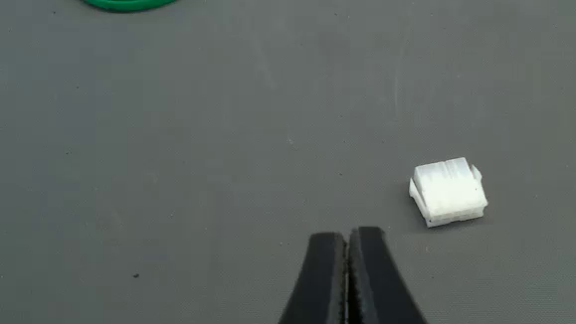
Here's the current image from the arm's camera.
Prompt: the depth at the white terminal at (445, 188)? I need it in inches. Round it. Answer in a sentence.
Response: The white terminal at (445, 188) appears at a camera distance of 10 in.

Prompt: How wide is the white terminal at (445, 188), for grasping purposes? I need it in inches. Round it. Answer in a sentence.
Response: The width across the white terminal at (445, 188) works out to 1 in.

